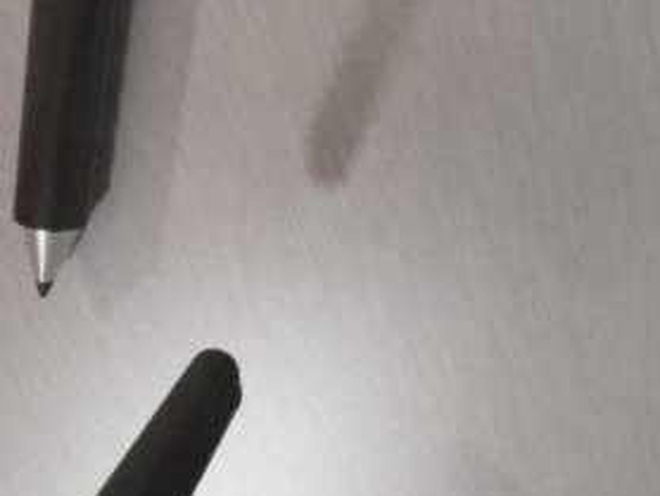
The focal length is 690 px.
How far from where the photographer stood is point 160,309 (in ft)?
0.56

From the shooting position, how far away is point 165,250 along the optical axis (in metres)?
0.17

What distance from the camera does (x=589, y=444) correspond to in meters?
0.17

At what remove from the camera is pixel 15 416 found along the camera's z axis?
0.19 metres

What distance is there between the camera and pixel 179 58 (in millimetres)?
149

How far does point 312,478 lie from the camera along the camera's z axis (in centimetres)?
18.1

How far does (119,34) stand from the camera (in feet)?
0.49
